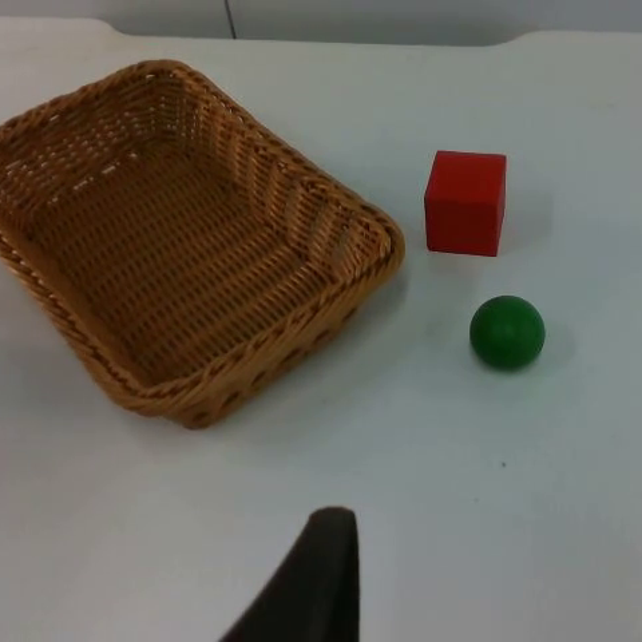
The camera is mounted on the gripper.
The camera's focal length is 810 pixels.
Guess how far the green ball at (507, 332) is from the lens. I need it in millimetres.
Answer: Estimated at 455 millimetres.
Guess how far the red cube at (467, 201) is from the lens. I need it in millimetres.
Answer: Estimated at 507 millimetres.
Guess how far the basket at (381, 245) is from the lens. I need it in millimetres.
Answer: Estimated at 472 millimetres.
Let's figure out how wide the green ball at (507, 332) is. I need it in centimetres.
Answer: Something like 4.2 centimetres.
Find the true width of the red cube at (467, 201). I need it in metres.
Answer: About 0.051 metres.
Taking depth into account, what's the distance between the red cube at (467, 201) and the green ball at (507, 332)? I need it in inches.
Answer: That's roughly 3.9 inches.
